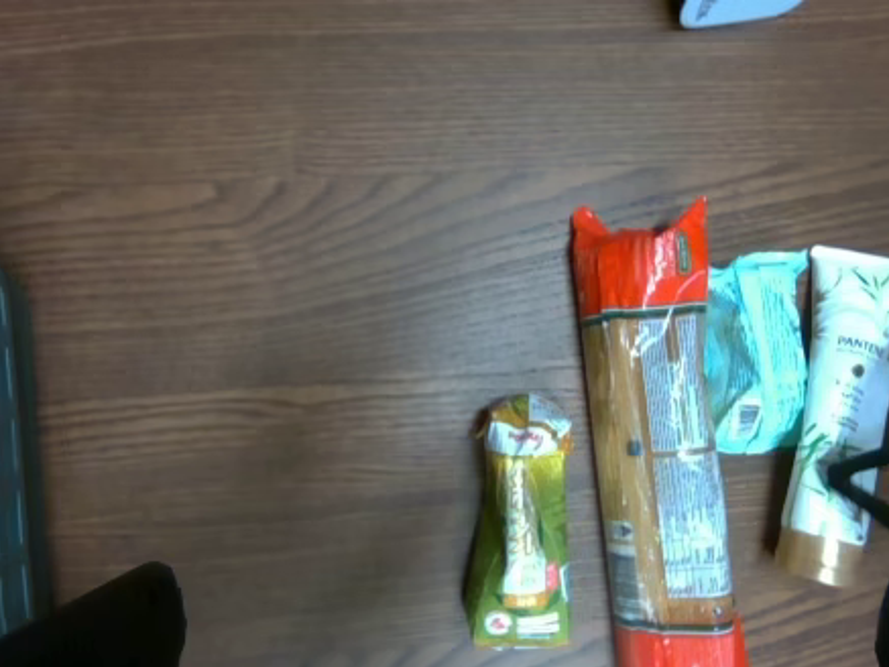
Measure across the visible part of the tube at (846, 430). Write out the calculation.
Actual size ≈ 20.5 cm
Edge pixels: (822, 581), (875, 256)
Apparent size = sqrt((875 - 822)^2 + (581 - 256)^2) = 329 px
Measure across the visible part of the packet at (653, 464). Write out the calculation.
Actual size ≈ 7.0 cm
Edge pixels: (596, 470), (717, 458)
Apparent size = sqrt((717 - 596)^2 + (470 - 458)^2) = 122 px
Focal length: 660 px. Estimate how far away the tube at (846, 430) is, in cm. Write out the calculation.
Depth = focal length * actual size / apparent size = 660 * 20.5 / 329 = 41.1 cm
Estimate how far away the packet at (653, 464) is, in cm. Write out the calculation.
Depth = focal length * actual size / apparent size = 660 * 7.0 / 122 = 37.9 cm
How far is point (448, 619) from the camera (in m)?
0.398
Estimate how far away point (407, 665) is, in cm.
39.4
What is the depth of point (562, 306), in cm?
41.5
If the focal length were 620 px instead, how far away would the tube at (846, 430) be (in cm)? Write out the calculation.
Depth = focal length * actual size / apparent size = 620 * 20.5 / 329 = 38.6 cm
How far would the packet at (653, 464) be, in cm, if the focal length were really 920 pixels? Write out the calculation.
Depth = focal length * actual size / apparent size = 920 * 7.0 / 122 = 52.8 cm
